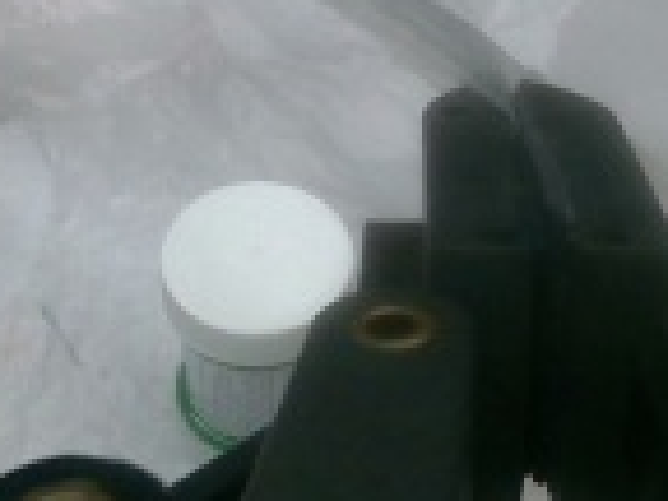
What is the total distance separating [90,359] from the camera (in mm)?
263

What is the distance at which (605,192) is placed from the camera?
86mm

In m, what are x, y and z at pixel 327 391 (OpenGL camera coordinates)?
(0.000, -0.009, -0.068)

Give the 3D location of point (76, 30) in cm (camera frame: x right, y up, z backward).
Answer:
(-8.5, 7.3, -33.6)

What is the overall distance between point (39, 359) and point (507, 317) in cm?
20.1

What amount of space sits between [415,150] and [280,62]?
0.187ft

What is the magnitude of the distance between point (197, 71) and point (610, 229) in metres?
0.261

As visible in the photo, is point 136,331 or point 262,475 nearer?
point 262,475

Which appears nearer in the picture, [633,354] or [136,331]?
[633,354]

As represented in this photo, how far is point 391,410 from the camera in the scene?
67mm

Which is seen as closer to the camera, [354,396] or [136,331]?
[354,396]

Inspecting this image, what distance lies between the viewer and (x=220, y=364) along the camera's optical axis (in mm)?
218

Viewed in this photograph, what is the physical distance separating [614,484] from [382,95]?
9.97 inches

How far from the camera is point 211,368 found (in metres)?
0.225

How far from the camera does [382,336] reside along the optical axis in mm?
76

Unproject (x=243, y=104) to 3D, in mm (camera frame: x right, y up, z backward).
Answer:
(-28, 47, -320)

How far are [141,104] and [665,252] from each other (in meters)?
0.258

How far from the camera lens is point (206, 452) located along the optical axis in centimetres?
24.9

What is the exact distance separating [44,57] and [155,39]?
35 mm

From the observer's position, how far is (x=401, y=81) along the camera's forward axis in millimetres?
332

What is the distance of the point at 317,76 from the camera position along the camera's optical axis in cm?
33.0
